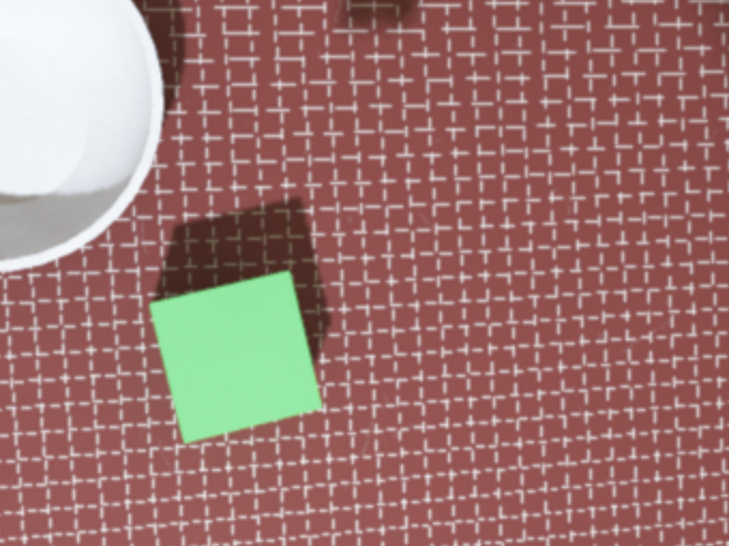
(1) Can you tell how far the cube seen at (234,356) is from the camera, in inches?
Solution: ~12.6 in.
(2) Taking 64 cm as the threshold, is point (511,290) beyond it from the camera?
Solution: No.
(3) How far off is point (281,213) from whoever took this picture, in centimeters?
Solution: ~36.8 cm.
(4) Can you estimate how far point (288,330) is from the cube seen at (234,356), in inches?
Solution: ~0.7 in.
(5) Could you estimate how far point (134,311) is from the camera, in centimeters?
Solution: ~35.6 cm.
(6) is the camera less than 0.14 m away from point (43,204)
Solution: No.
